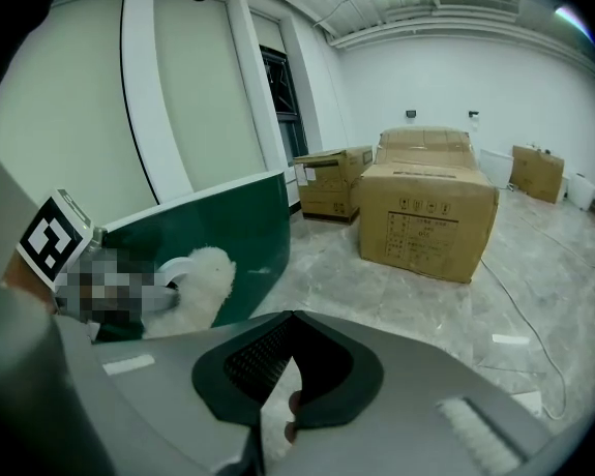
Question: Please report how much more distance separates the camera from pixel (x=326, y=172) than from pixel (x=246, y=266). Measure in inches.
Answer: ~18.4 inches.

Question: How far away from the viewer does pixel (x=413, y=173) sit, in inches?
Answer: ~20.0 inches.

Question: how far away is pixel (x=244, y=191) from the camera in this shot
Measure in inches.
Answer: ~18.6 inches.

